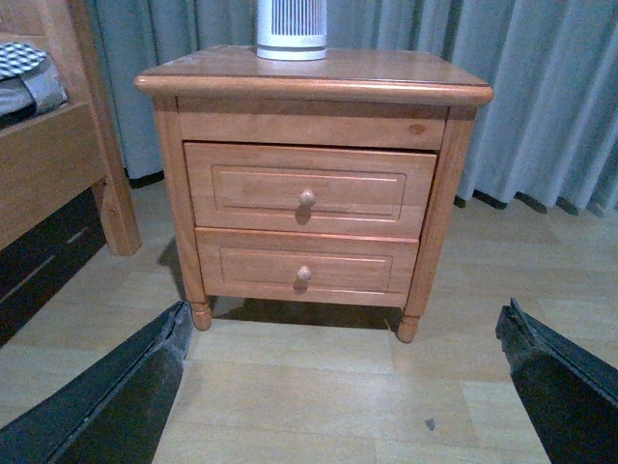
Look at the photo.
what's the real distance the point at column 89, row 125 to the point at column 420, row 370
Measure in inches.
31
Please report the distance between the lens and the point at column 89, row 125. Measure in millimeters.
770
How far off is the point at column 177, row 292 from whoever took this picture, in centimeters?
85
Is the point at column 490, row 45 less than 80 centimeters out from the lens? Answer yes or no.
no
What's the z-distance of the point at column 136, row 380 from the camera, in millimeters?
75
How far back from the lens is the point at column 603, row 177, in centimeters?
123
